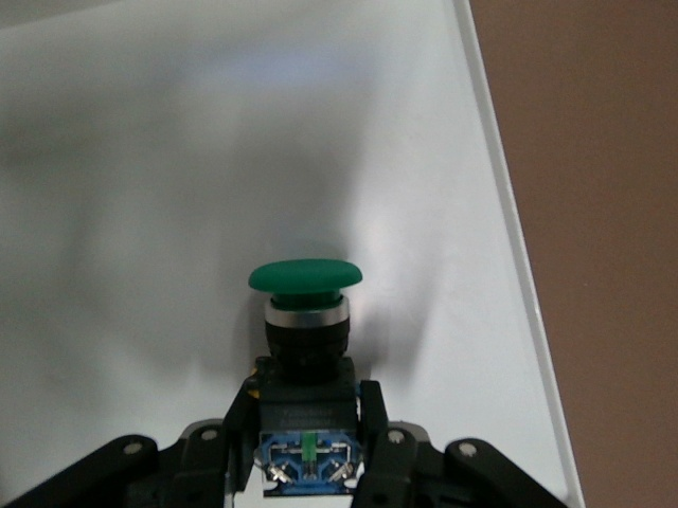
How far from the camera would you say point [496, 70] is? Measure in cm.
It's about 20.9 centimetres away.
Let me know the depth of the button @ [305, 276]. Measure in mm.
Depth: 136 millimetres.
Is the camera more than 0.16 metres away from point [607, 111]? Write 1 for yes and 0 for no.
1
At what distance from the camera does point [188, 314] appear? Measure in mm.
165 millimetres, roughly.
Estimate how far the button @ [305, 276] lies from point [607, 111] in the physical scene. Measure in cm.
Just about 19.6 centimetres.
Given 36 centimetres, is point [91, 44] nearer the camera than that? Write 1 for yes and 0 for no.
1
